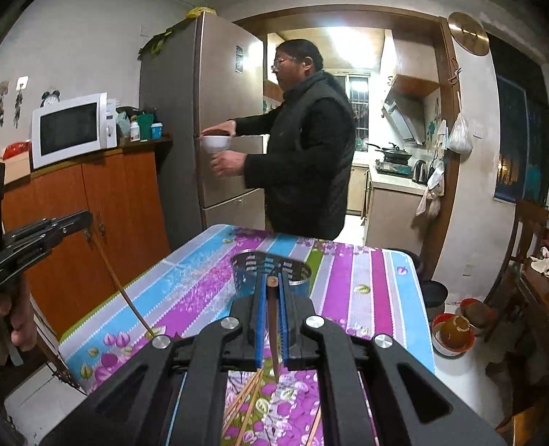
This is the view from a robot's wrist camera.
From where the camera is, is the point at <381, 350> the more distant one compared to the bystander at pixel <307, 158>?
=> no
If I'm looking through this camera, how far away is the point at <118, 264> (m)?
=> 0.846 m
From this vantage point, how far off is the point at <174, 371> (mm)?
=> 59 mm
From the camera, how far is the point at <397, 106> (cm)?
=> 171.6 cm
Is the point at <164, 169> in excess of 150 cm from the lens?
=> no
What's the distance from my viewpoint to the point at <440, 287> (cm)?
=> 119.9 cm
